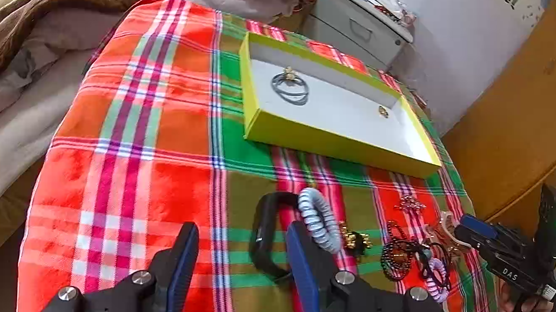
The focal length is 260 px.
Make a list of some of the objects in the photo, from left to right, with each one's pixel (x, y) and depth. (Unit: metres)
1. white coiled hair tie: [318, 217], 0.158 m
2. yellow white box: [348, 114], 0.304 m
3. white coiled hair tie: [440, 295], 0.181 m

